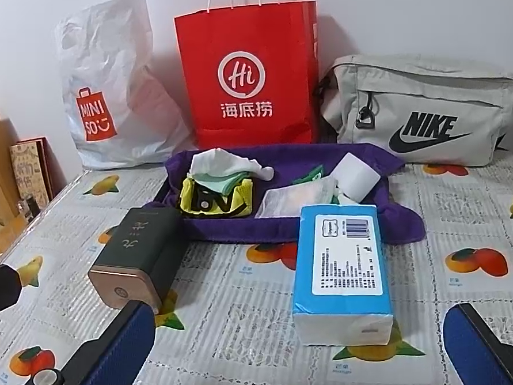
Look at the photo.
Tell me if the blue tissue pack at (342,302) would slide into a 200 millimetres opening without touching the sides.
yes

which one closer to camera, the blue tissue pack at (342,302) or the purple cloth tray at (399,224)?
blue tissue pack

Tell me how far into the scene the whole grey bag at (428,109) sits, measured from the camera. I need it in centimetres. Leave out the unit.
54.9

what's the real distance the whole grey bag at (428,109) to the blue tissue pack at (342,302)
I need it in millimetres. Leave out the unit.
389

